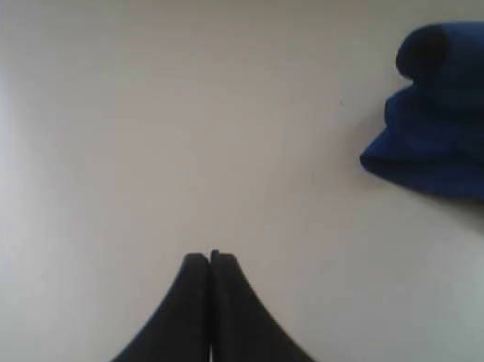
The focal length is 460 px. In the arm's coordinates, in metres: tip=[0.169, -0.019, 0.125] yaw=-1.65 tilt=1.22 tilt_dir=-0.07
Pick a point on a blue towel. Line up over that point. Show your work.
Blue towel: at (446, 110)
Spot straight below the gripper: below the picture
Offset right in the picture ≈ 0.168 m
Offset up in the picture ≈ 0.203 m
Picture right, in the arm's axes = (cos(yaw), sin(yaw)) = (cos(-1.65), sin(-1.65)) = (-0.079, -0.997)
Picture up, in the arm's axes = (-sin(yaw), cos(yaw)) = (0.997, -0.079)
Move = offset right * picture right + offset up * picture up = 0.168 * (-0.079, -0.997) + 0.203 * (0.997, -0.079) = (0.189, -0.184) m
Goal = tip + move = (0.169, -0.019) + (0.189, -0.184) = (0.358, -0.203) m
Length of the move = sqrt(0.189^2 + (-0.184)^2) = 0.264 m
Already lined up (within 0.02 m)? 0.264 >= 0.02, so no
